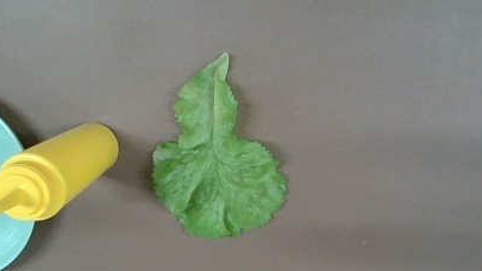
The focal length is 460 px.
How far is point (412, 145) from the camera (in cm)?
42.0
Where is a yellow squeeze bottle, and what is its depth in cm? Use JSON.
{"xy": [39, 178], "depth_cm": 29.6}
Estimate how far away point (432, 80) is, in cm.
40.2
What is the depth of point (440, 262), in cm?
45.1
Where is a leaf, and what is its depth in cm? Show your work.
Position in the image: (217, 178)
Edges: (178, 94), (242, 231)
Size in pixels = √((242 − 178)² + (231 − 94)²) = 151 px
Actual size ≈ 14.3 cm
Distance = focal length × actual size ÷ size in pixels = 460 × 14.3 ÷ 151 = 43.6 cm
